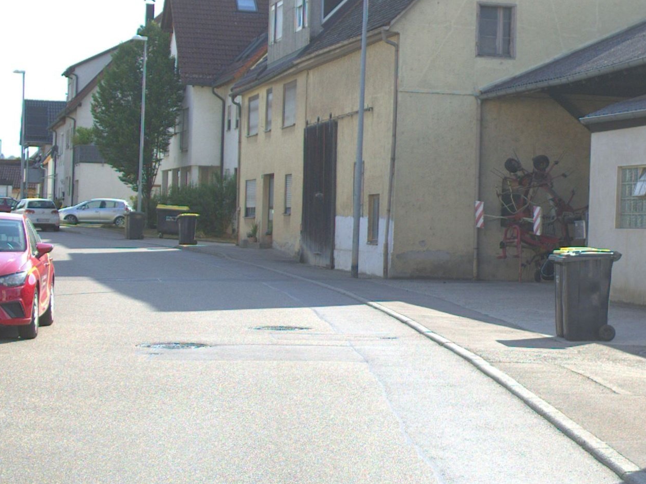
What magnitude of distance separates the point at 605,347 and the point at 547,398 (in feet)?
19.5

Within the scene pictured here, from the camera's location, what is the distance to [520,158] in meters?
40.7

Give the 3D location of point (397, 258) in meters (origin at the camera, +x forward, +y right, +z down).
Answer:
(41.19, 1.73, 0.39)

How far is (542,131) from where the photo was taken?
1608 inches

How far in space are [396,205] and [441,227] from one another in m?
1.51

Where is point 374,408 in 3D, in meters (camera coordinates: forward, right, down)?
(13.72, 0.40, 1.28)

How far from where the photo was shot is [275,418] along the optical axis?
13.0 meters

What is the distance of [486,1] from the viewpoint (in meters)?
40.5

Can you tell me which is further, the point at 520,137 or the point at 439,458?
the point at 520,137

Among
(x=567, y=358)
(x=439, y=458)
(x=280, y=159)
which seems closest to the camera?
(x=439, y=458)

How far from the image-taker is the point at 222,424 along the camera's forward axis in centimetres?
1265

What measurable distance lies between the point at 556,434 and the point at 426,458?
4.93 ft

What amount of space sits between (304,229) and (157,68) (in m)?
28.9

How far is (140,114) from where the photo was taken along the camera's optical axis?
77.6 m

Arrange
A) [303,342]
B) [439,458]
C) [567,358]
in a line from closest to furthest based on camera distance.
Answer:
[439,458]
[567,358]
[303,342]

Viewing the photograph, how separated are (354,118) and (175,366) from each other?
2905cm

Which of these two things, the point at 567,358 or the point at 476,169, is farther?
the point at 476,169

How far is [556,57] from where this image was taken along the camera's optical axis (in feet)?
134

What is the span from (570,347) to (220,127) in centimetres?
5872

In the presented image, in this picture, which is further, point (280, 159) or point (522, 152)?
point (280, 159)

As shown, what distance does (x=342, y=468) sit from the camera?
34.1ft

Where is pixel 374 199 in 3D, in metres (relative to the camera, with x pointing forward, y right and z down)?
(40.38, 1.17, -0.97)

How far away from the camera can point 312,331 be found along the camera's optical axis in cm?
2240
